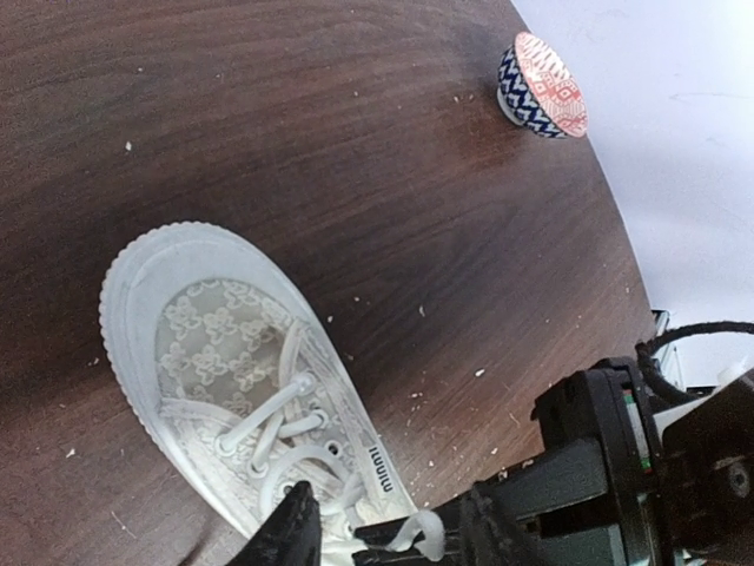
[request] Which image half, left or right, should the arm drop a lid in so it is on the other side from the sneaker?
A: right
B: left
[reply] A
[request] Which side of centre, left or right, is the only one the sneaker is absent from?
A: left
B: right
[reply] B
